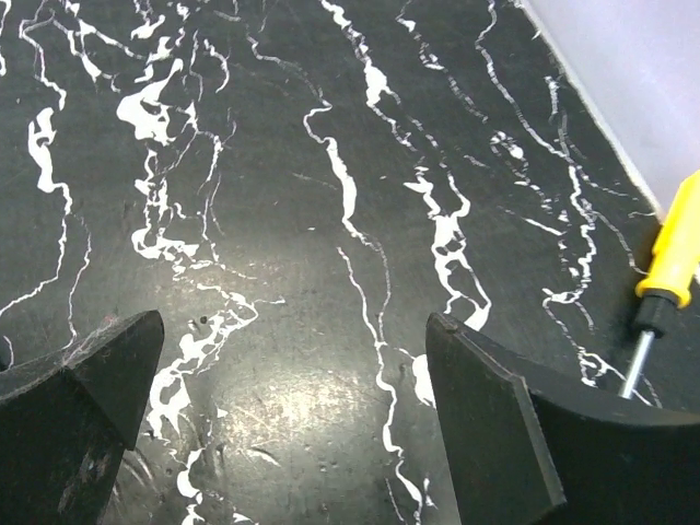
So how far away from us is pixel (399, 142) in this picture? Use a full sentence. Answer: Measured from the camera, pixel (399, 142) is 25.1 centimetres away.
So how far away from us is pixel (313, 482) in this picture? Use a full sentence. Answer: Measured from the camera, pixel (313, 482) is 17.9 centimetres away.
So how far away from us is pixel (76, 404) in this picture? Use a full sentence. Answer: Measured from the camera, pixel (76, 404) is 9.1 centimetres away.
